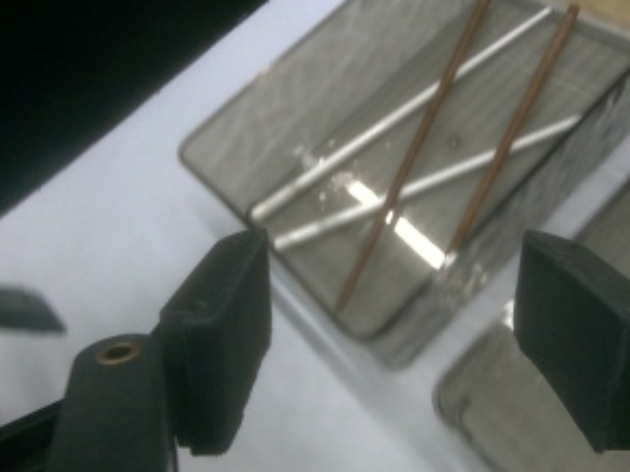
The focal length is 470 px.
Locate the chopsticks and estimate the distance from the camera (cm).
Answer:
[432, 113], 30.1 cm

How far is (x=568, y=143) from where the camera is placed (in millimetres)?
191

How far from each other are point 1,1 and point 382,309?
1.726 feet

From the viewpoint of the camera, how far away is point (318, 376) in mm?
258

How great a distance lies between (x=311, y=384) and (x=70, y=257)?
210 millimetres

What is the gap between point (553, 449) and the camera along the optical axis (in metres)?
0.206

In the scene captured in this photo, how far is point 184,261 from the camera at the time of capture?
32.0 centimetres

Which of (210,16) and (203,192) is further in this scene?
(210,16)

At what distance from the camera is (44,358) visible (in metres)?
0.321

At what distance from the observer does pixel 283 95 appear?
0.283 m

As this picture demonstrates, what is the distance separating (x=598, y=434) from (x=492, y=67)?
28.7 cm

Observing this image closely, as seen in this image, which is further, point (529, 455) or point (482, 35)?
point (482, 35)

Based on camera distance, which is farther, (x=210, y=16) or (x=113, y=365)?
(x=210, y=16)

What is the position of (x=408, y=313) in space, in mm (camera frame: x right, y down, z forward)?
(38, 31, 185)

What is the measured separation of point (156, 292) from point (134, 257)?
0.115 feet

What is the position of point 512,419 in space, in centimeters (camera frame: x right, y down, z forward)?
(9.4, 8.7, 21.6)

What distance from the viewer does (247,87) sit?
26.3 cm

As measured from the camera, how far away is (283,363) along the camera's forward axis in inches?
10.55
